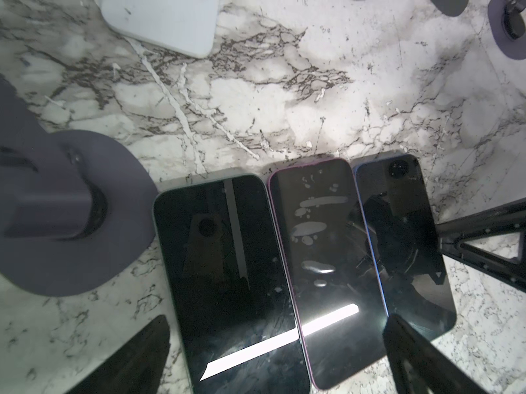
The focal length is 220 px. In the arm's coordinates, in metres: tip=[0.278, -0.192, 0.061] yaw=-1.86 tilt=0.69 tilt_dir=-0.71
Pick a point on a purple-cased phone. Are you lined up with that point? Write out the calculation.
Purple-cased phone: pixel (324, 248)
Where the gripper would land if lowered straight down: (249, 300)
Offset right in the picture ≈ 0.054 m
Offset up in the picture ≈ 0.029 m
Picture right, in the arm's axes = (cos(yaw), sin(yaw)) = (cos(-1.86), sin(-1.86)) = (-0.285, -0.958)
Picture up, in the arm's axes = (-sin(yaw), cos(yaw)) = (0.958, -0.285)
Move = offset right * picture right + offset up * picture up = 0.054 * (-0.285, -0.958) + 0.029 * (0.958, -0.285) = (0.012, -0.060) m
New position = tip + move = (0.278, -0.192) + (0.012, -0.060) = (0.290, -0.252) m
Distance to move = sqrt(0.012^2 + (-0.060)^2) = 0.061 m
Lined up (within 0.02 m)? 0.061 >= 0.02, so no
